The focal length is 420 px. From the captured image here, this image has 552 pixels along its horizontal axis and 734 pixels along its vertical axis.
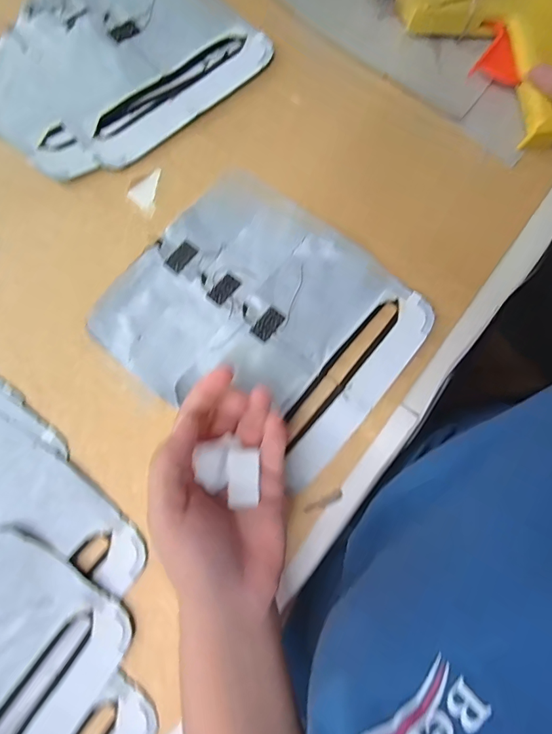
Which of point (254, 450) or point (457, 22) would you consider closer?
point (254, 450)

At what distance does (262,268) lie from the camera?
0.35 meters

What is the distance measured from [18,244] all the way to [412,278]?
335 mm

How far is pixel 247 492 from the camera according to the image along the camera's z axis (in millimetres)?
264

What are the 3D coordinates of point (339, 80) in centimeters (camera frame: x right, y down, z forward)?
(5.9, -26.5, 38.1)

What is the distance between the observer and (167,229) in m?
0.36

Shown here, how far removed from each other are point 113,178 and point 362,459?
319mm

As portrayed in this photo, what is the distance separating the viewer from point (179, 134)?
0.37 m

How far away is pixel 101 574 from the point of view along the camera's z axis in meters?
0.31

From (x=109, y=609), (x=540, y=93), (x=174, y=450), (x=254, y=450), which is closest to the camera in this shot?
(x=174, y=450)

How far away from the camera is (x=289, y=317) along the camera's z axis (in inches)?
13.43

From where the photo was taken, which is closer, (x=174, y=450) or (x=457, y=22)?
(x=174, y=450)

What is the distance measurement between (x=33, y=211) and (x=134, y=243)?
0.300 feet

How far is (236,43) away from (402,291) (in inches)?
11.10

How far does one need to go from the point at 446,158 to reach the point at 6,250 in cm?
39.5

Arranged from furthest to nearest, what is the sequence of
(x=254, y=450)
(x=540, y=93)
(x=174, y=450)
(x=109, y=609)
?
(x=540, y=93) > (x=109, y=609) > (x=254, y=450) > (x=174, y=450)

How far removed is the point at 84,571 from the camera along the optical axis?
0.31 metres

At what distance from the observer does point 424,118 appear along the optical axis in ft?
1.25

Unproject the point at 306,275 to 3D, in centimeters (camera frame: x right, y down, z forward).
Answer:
(2.5, -7.7, 35.0)

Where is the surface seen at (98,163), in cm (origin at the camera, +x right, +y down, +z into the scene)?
(-15.6, -17.9, 36.3)

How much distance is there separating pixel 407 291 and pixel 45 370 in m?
0.30

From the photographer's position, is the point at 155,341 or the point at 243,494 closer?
the point at 243,494

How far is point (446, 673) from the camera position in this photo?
0.592 feet
